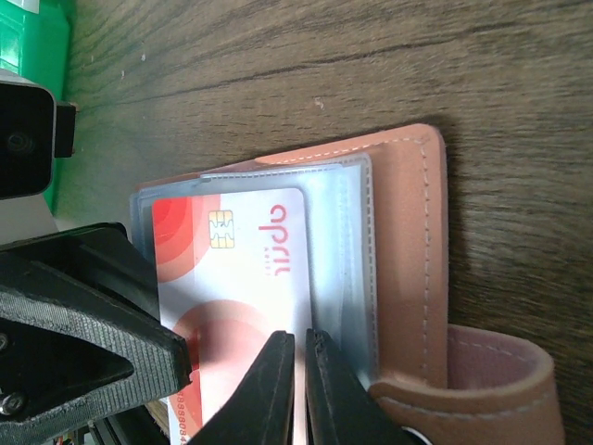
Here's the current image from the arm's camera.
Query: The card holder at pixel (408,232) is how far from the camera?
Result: 75 millimeters
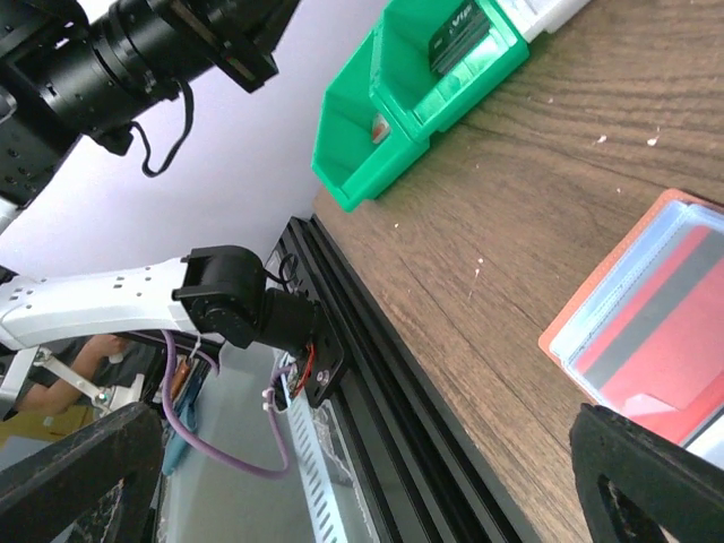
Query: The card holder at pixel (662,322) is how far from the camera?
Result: 192 millimeters
